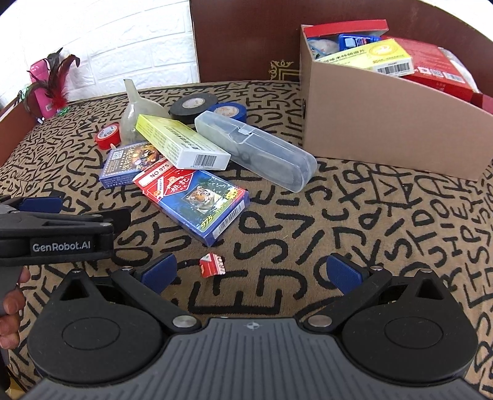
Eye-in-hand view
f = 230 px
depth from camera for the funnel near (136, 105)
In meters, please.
~0.277 m

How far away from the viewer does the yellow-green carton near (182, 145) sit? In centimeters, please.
~21.5 cm

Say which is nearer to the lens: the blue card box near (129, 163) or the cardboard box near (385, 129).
The cardboard box

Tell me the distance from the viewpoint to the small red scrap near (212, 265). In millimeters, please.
~176 mm

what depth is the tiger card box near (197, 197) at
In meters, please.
~0.211 m

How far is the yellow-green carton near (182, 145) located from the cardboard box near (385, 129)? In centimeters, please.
~22.0 cm

